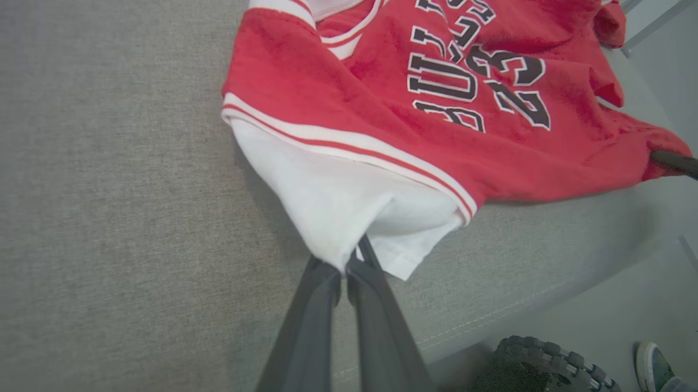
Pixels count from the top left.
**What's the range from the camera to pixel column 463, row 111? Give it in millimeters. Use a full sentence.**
Pixel column 463, row 111 is at a depth of 207 millimeters.

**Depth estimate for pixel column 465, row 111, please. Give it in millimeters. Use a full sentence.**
In camera coordinates, pixel column 465, row 111 has a depth of 208 millimeters.

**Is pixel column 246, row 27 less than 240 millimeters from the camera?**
yes

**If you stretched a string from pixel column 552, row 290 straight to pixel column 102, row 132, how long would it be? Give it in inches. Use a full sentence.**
The straight-line distance between pixel column 552, row 290 and pixel column 102, row 132 is 13 inches.

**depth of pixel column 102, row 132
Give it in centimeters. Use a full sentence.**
Seen from the camera, pixel column 102, row 132 lies at a depth of 13 centimeters.

